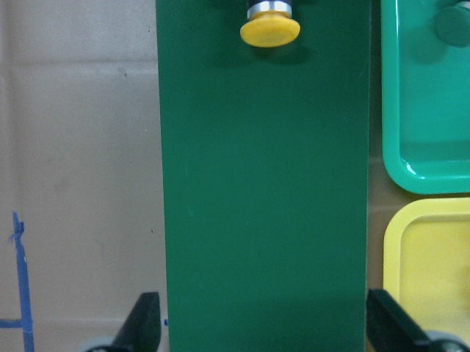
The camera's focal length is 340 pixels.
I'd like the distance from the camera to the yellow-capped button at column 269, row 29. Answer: around 0.212m
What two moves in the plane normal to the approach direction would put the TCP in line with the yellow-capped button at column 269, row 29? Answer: 0.008m right, then 0.145m up
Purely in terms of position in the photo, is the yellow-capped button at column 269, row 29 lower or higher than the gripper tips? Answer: higher
